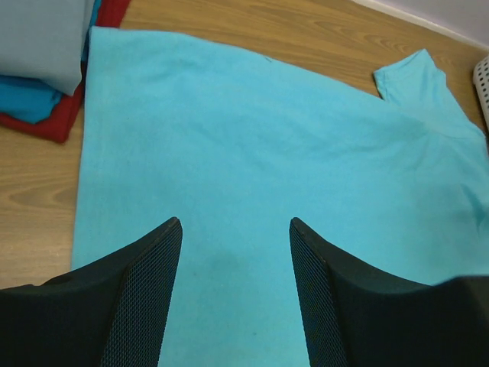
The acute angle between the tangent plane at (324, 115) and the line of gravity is 90°.
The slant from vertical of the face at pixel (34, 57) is 71°.
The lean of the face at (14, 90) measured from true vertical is 69°.
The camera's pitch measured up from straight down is 29°.
